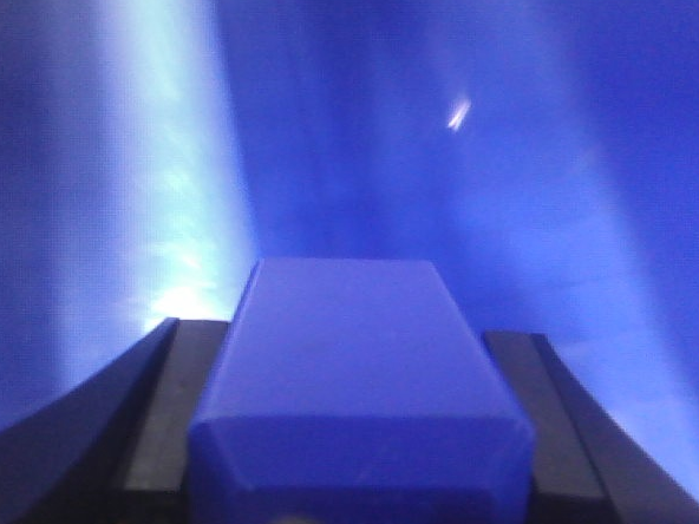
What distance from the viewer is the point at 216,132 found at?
292 mm

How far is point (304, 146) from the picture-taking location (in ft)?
0.965

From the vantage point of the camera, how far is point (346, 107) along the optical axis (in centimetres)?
30.2

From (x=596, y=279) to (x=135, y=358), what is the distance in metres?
0.242

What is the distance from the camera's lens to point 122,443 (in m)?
0.079

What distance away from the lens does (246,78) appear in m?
0.302

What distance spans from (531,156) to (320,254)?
120 mm

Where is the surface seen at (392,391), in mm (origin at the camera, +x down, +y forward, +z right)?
(16, 75, 5)

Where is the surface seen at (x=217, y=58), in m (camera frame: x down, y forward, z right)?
(-0.108, 0.303, -0.069)

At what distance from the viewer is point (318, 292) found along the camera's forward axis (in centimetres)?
10.2

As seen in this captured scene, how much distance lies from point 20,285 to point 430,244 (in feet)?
0.626

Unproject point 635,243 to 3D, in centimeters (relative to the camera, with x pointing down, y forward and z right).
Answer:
(-0.9, 28.5, 13.8)

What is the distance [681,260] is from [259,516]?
28.3cm

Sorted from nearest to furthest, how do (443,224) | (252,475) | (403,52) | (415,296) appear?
(252,475), (415,296), (443,224), (403,52)

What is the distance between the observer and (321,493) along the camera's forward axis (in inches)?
2.52

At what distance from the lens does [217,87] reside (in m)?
0.299

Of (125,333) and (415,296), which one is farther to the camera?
(125,333)

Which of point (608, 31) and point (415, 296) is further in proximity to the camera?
point (608, 31)

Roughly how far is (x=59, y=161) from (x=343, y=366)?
0.255 m

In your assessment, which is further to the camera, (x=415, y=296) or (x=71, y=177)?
(x=71, y=177)

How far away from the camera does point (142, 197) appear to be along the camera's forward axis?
28.0 centimetres

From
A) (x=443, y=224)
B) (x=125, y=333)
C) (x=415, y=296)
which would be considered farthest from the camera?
(x=443, y=224)

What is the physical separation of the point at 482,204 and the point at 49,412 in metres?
0.244
